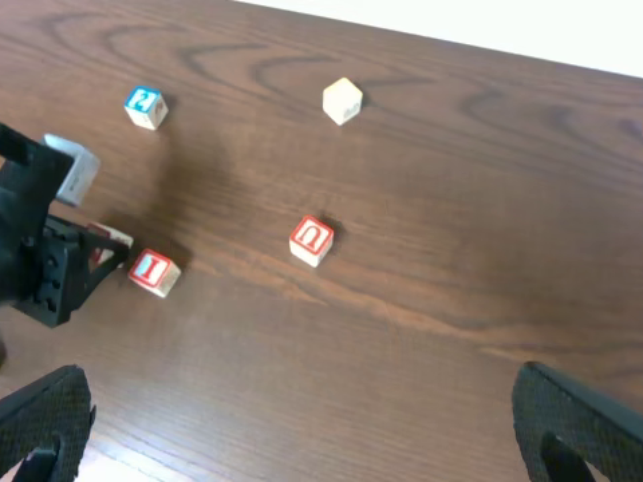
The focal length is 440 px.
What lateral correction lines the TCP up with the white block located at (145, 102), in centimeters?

left: 16.1

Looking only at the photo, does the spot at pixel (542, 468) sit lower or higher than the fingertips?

lower

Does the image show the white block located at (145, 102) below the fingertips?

no

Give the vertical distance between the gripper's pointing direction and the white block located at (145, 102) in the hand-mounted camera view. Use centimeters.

up: 1.2

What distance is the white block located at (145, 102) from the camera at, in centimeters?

45.8

